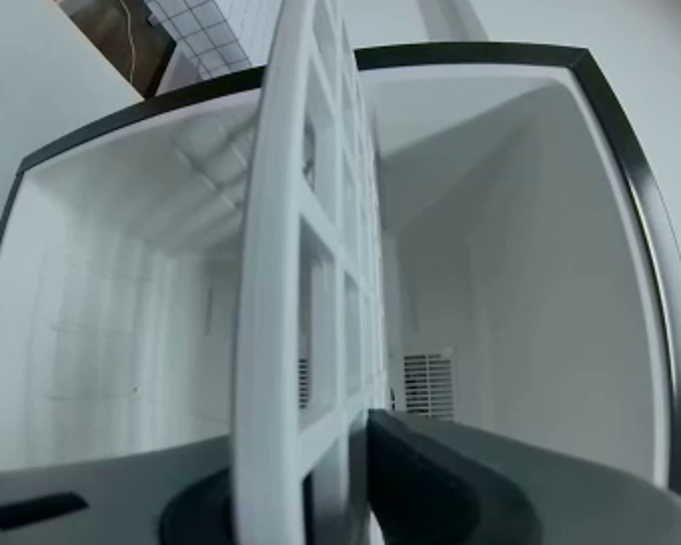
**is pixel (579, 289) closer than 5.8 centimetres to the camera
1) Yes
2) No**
2

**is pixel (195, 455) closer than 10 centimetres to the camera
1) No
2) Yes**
2

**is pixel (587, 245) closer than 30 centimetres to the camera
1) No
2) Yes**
2

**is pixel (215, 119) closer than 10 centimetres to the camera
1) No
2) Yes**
1

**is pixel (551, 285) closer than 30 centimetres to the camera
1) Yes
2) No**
1

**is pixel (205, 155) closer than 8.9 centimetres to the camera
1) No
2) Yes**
1

